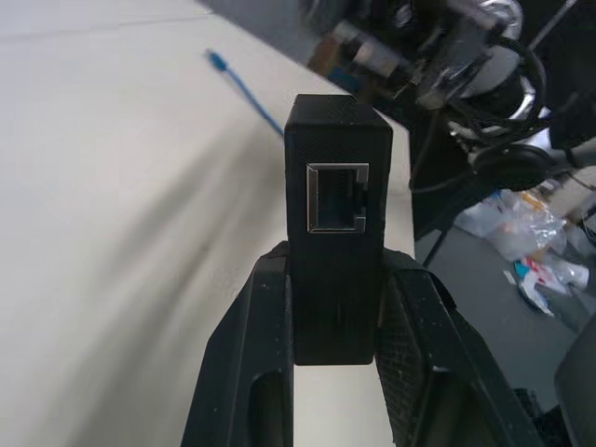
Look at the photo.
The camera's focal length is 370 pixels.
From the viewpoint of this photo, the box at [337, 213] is 0.080 meters away.
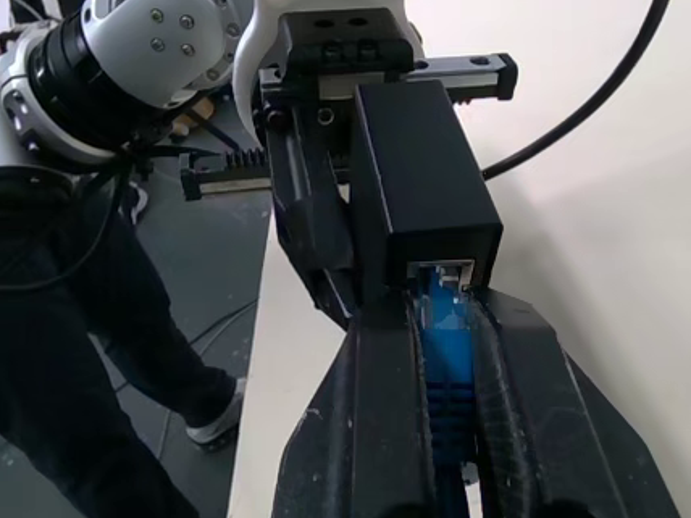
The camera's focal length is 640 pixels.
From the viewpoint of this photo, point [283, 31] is 0.167 meters away.
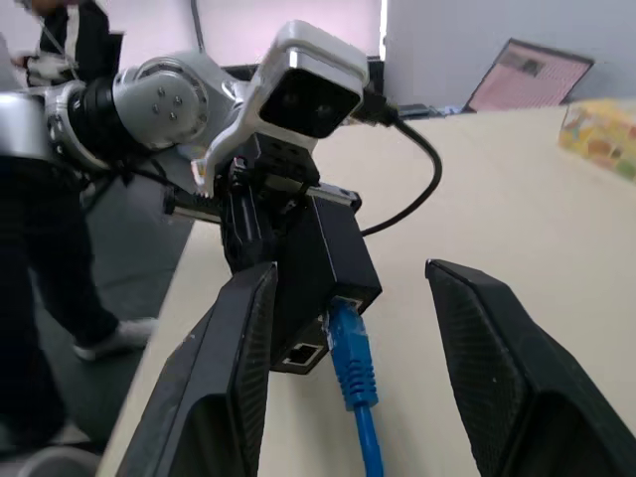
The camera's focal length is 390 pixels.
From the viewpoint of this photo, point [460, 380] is 0.084 meters away.
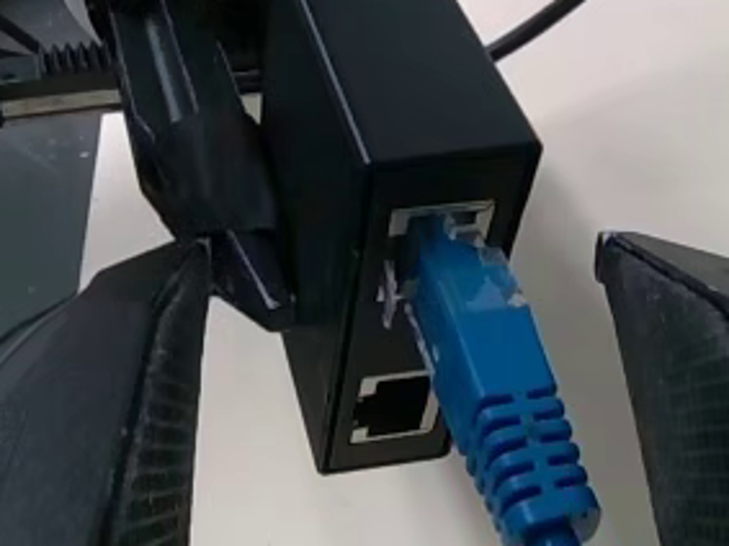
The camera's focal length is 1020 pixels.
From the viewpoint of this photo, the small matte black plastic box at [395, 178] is 0.108 meters away.
